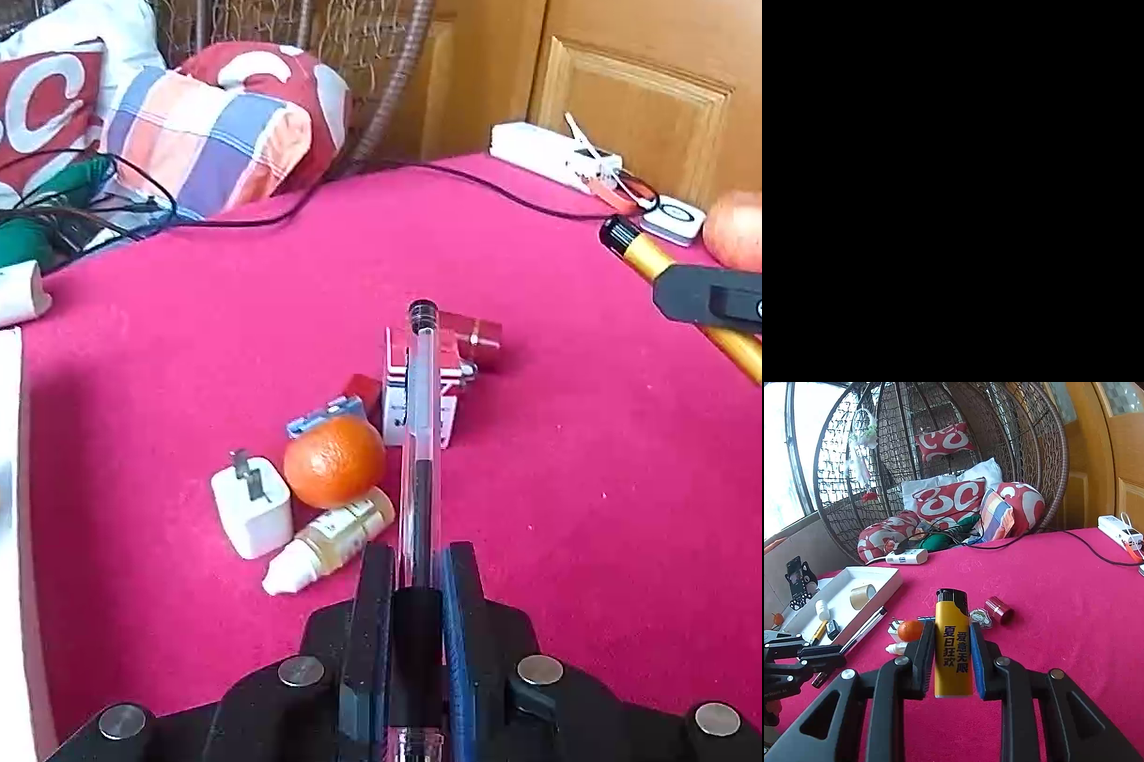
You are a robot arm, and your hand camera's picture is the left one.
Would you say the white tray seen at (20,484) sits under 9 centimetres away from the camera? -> No.
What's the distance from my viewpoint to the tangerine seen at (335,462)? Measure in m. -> 0.214 metres.
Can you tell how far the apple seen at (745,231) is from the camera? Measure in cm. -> 44.4 centimetres.
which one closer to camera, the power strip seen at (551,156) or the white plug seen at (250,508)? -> The white plug.
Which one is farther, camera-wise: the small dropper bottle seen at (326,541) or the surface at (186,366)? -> The surface at (186,366).
